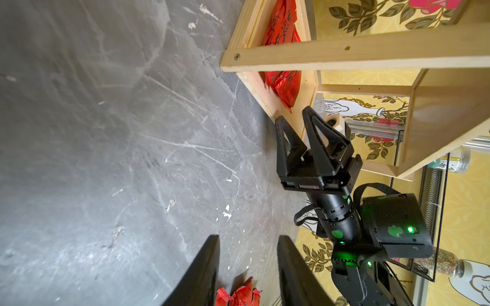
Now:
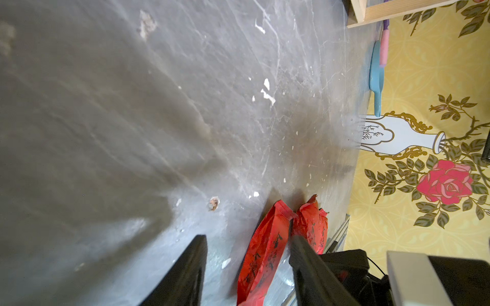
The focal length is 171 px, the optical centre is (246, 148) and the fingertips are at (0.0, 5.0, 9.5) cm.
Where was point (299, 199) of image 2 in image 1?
[239, 280]
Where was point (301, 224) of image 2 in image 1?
[236, 304]
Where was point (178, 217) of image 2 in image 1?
out of view
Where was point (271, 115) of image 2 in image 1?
[226, 225]
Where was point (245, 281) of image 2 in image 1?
out of view
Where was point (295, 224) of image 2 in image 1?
[231, 304]
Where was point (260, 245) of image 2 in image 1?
out of view
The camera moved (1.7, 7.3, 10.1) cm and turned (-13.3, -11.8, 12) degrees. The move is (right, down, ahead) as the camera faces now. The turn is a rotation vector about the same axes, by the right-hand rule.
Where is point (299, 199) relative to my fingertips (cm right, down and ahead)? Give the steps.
In image 1: (239, 280)
Lens distortion: small, but non-square pixels can throw off triangulation
Depth by eye: about 25.4 cm
Right of the camera: about 8.0 cm
Down from the camera: about 7.1 cm
From the fingertips = (right, down, depth) - fingertips = (8.0, 7.1, 25.4) - (0.0, 5.0, 9.5) = (8.0, 2.1, 15.9) cm
Would closing now pinch that exact spot? no
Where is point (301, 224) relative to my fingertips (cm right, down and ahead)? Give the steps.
In image 1: (236, 304)
Lens distortion: small, but non-square pixels can throw off triangulation
Depth by eye: about 22.7 cm
Right of the camera: about 7.4 cm
Down from the camera: about 9.4 cm
From the fingertips = (right, down, depth) - fingertips = (7.4, 9.4, 22.7) - (0.0, 5.0, 9.5) = (7.4, 4.4, 13.2) cm
Would closing now pinch that exact spot? no
